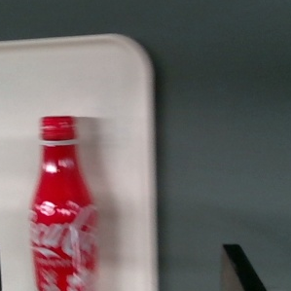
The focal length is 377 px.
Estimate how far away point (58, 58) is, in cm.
33.3
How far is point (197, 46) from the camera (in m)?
0.310
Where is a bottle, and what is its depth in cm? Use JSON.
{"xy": [64, 230], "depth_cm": 28.2}
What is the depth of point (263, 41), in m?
0.299
